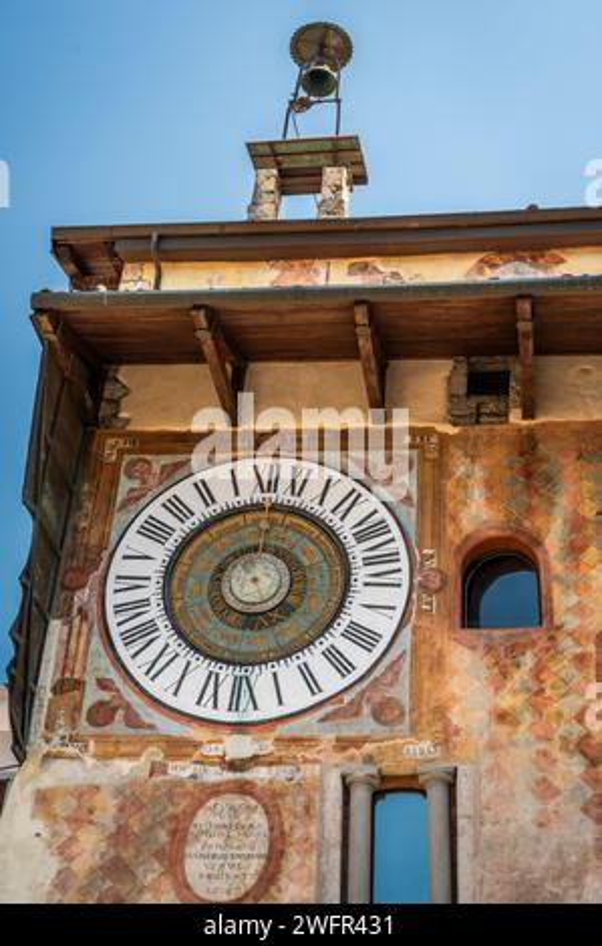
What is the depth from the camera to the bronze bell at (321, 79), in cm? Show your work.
Edge pixels: (300, 80), (338, 80)
Physical size parallel to the image plane ≈ 28.2 cm
Size in pixels = 338 - 300 = 38 px
Focal length ≈ 2010 px
Distance from the camera = focal length * physical size / size in pixels = 2010 * 28.2 / 38 = 1491.6 cm
